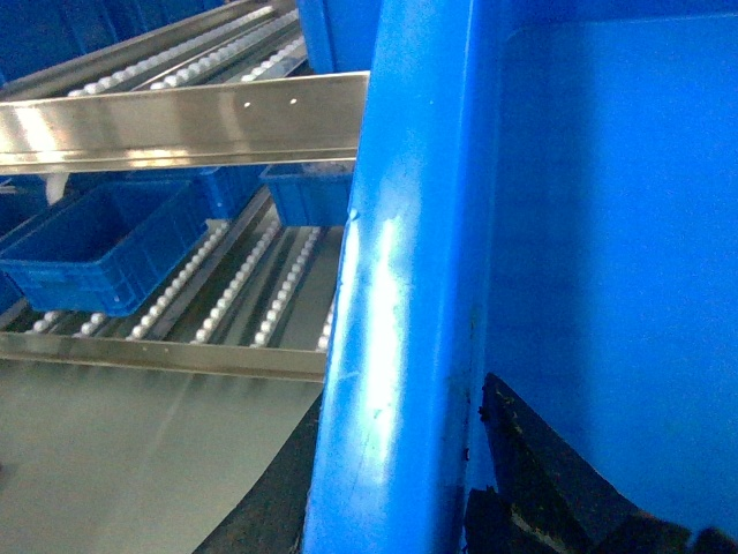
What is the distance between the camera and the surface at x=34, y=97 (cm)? That's 78.3 cm.
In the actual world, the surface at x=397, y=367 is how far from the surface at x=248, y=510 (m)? ~0.029 m
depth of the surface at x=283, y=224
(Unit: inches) 52.4 in, roughly.
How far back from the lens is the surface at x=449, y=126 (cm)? 7.3 cm, roughly.
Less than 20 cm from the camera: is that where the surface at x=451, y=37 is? Yep
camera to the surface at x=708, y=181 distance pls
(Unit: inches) I'd say 8.9 in.
